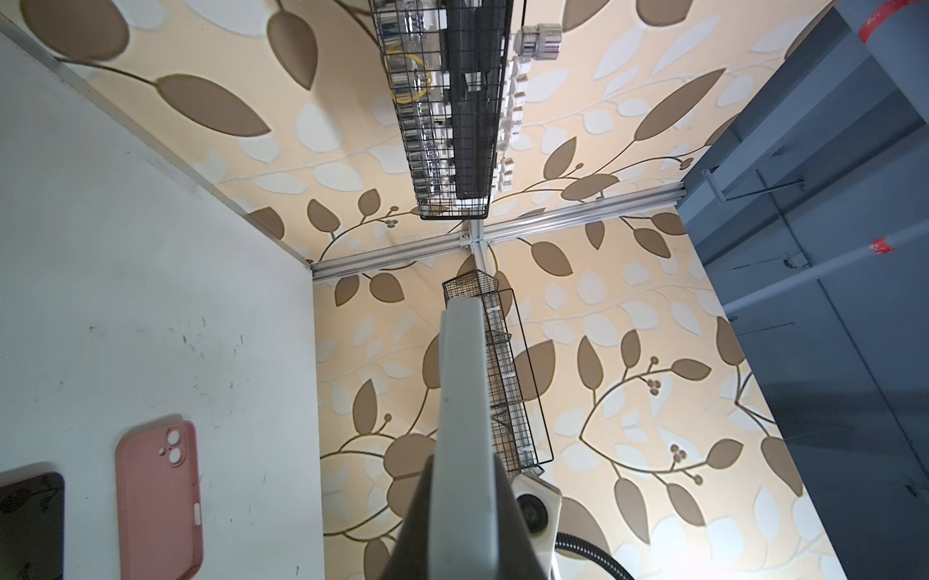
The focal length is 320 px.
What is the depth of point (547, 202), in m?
0.778
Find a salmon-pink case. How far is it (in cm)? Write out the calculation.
Position in the image: (156, 454)
Endpoints: (117, 504), (199, 499)
Apparent size = √((199 - 117)² + (504 - 499)²) = 82 px
Physical size ≈ 8.0 cm
Distance = focal length · physical size / apparent size = 320 · 8.0 / 82 = 31.2 cm
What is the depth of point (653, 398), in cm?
70.0
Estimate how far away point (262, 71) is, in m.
0.386
